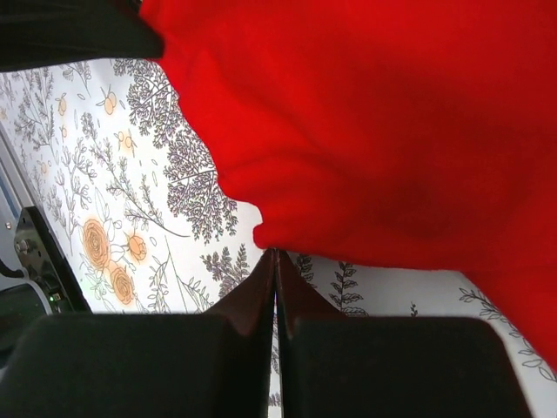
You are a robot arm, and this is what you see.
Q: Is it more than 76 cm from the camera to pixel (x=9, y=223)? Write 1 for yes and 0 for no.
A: 0
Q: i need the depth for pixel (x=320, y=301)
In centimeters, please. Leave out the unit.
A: 8.9
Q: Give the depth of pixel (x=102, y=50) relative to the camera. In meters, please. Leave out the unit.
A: 0.159
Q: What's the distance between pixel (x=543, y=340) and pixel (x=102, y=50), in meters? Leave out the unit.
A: 0.198
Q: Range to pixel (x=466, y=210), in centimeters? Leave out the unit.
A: 9.2
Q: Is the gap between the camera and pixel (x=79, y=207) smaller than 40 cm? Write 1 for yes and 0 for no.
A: 1
